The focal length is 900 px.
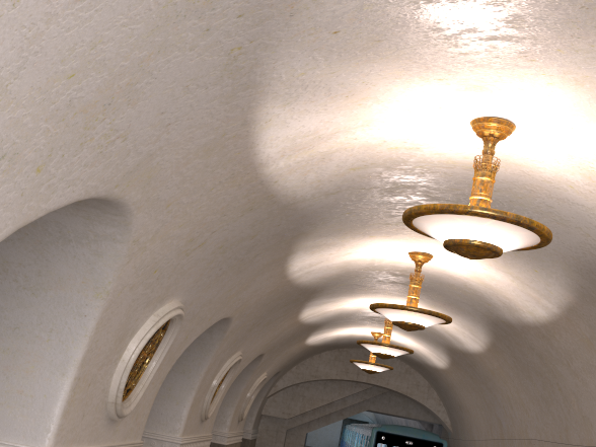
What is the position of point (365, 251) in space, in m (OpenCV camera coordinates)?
(0.82, 0.35, 10.94)

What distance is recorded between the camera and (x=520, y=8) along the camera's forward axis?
4.59 m

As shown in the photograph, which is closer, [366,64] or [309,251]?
[366,64]

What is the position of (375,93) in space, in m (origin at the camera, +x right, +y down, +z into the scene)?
(0.49, -0.81, 5.71)

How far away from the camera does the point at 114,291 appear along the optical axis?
6.45 meters

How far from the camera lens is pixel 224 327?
38.6 ft

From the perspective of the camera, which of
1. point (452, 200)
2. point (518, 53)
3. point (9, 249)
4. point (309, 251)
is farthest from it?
point (309, 251)

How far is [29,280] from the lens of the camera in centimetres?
643

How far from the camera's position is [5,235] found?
438 centimetres

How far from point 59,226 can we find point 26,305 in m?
0.85

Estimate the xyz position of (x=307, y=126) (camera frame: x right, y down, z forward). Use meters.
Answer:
(0.06, -0.64, 6.01)

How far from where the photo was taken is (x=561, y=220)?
25.6 feet

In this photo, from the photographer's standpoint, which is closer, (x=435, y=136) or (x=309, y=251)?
(x=435, y=136)

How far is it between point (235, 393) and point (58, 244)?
12543 millimetres

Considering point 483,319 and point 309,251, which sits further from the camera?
point 483,319

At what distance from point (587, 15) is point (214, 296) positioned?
18.8 feet

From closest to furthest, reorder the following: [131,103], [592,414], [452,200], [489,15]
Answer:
[131,103], [489,15], [452,200], [592,414]

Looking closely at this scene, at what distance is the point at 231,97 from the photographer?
5044mm

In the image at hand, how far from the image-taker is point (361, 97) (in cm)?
574

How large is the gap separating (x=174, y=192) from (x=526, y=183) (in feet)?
9.87

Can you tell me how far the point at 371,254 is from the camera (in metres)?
11.2

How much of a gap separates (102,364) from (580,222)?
414 cm

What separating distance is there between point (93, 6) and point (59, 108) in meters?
0.62
